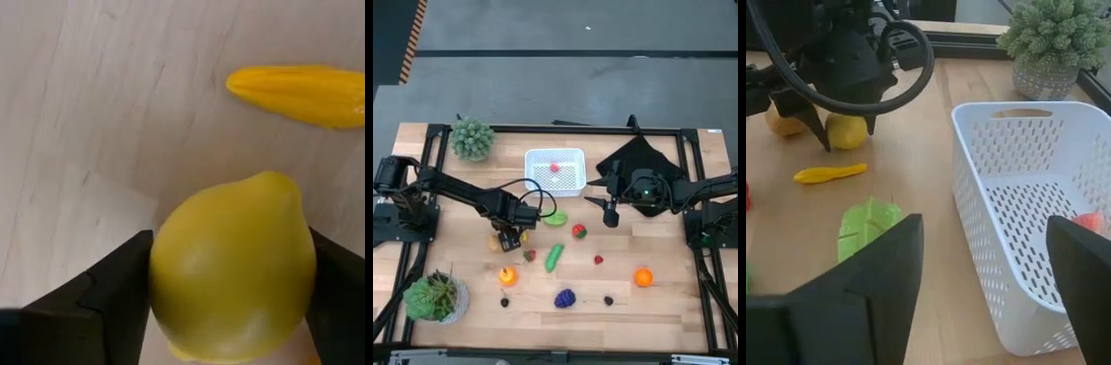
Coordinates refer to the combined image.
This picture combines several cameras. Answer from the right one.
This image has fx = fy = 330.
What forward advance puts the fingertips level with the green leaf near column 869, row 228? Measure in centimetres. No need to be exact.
About 12 centimetres along the axis.
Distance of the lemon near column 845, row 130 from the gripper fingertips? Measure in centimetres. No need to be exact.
roughly 27 centimetres
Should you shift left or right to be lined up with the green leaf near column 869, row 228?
Left, as far as I can tell.
